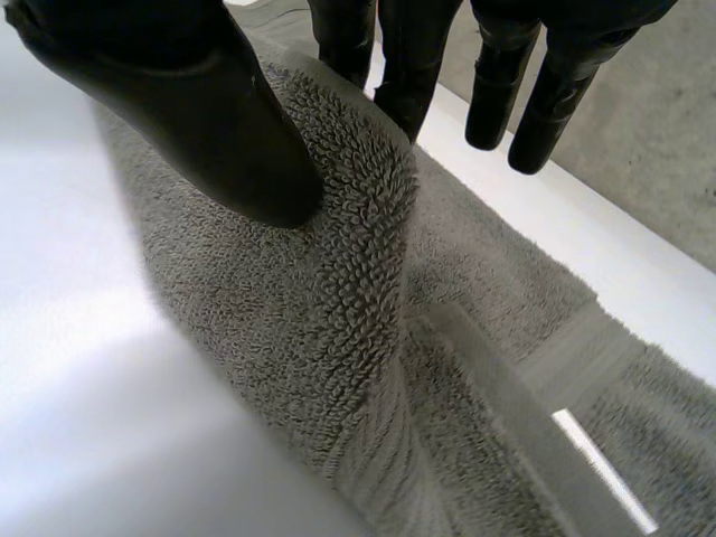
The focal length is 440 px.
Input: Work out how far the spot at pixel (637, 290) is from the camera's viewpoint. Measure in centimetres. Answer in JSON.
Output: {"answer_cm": 47.2}
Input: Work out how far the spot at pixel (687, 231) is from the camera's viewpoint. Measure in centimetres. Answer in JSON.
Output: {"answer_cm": 57.1}
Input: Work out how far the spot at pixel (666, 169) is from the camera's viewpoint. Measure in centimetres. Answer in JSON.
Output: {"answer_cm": 57.7}
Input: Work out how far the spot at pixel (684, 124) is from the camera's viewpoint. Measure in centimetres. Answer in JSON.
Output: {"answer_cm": 55.6}
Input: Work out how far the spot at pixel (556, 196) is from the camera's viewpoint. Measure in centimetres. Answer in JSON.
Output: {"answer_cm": 57.4}
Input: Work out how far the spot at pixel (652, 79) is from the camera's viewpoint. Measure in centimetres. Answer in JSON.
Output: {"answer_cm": 57.0}
